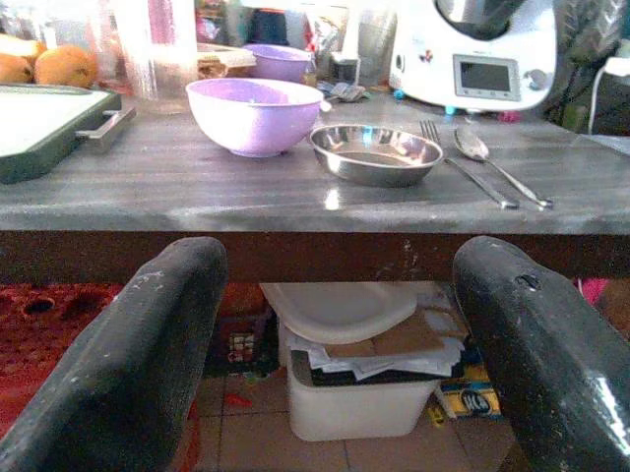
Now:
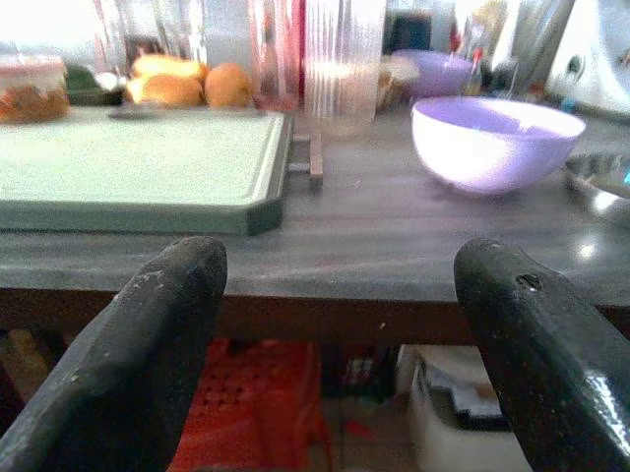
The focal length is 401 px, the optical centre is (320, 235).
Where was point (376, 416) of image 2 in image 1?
[256, 388]
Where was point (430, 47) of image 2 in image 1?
[286, 43]
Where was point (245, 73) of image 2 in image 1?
[85, 56]
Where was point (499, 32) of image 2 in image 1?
[344, 33]
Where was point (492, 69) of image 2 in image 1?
[339, 63]
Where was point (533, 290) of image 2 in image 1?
on the gripper
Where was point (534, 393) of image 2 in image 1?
on the gripper
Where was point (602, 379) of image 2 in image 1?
on the gripper
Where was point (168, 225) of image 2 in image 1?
out of view
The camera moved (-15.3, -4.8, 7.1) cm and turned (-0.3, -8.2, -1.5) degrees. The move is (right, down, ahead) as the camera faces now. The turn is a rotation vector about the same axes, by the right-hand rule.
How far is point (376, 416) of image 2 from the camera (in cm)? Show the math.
In image 1: (256, 388)
Lens distortion: small
Without the rotation = (256, 388) rotated by (0.3, 8.2, 1.5) degrees = (310, 383)
Shift in x = 310 - 376 = -66 px
Pixels from centre = 310 - 320 = -10 px
Depth = (focal length · move right - pixels from centre · move ahead) / shift = (401 · (-15.3) - (-10) · 7.1) / (-66) = (-6135.3 - (-71)) / (-66) = -6064.3 / (-66) = 91.9 cm
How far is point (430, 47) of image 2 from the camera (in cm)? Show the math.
In image 1: (286, 43)
Lens distortion: small
Without the rotation = (286, 43) rotated by (0.3, 8.2, 1.5) degrees = (349, 41)
Shift in x = 349 - 430 = -81 px
Pixels from centre = 349 - 320 = 29 px
Depth = (focal length · move right - pixels from centre · move ahead) / shift = (401 · (-15.3) - 29 · 7.1) / (-81) = (-6135.3 - 205.9) / (-81) = -6341.2 / (-81) = 78.3 cm
